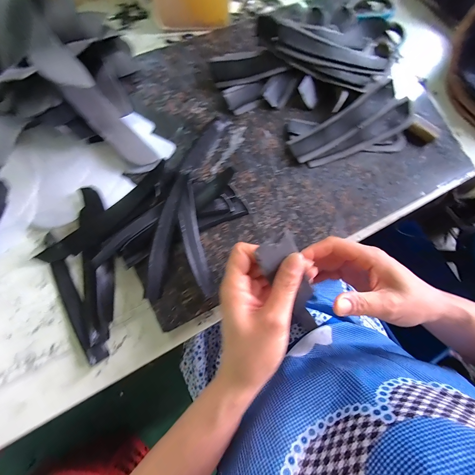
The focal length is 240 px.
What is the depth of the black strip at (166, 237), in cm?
28.4
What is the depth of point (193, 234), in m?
0.281
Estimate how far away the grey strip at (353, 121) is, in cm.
32.7
